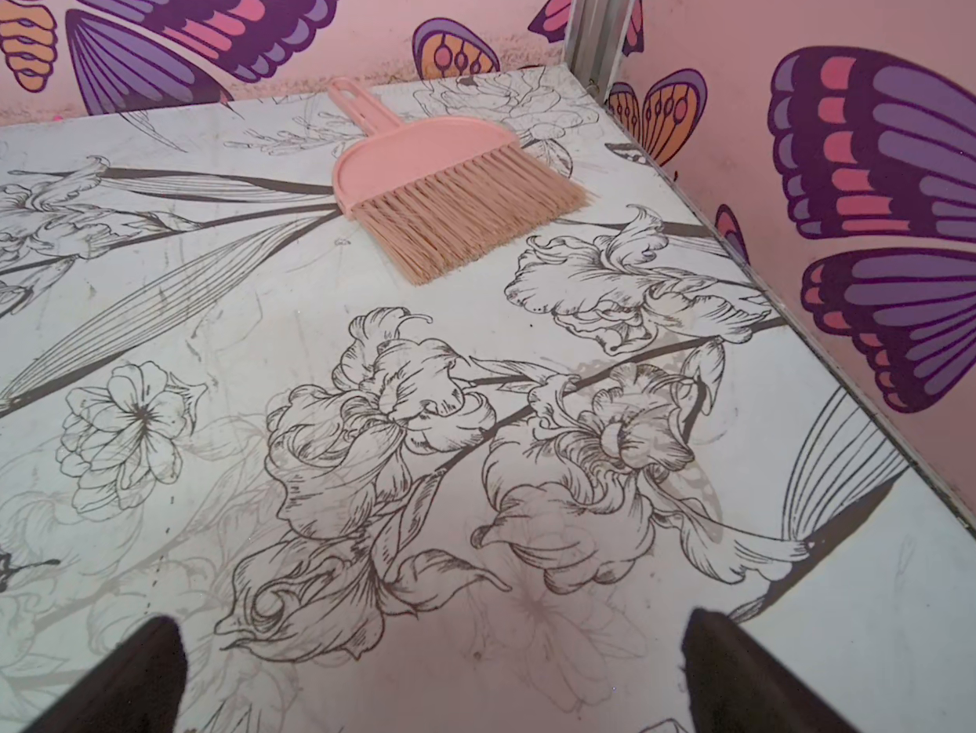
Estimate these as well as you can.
Quick one: fingertip distance to the pink handle? Round it.
0.35m.
